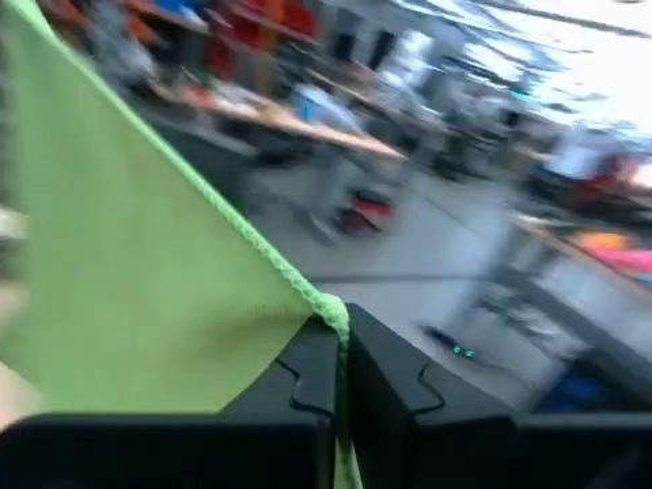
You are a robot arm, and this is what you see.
| depth of the surface at <470, 311> | 276 cm |
| greater camera distance (the surface at <406, 277>, the surface at <207, 93>) | The surface at <406, 277> |
| the surface at <216, 264> range from camera | 12 cm |
| nearest pick (the surface at <463, 78>, the surface at <281, 147>) | The surface at <281, 147> |
| Distance (the surface at <222, 45>, the surface at <207, 93>) | 139 cm |
| distance between the surface at <216, 264> and the surface at <463, 78> | 490 cm |
| camera depth of the surface at <222, 45> | 337 cm |
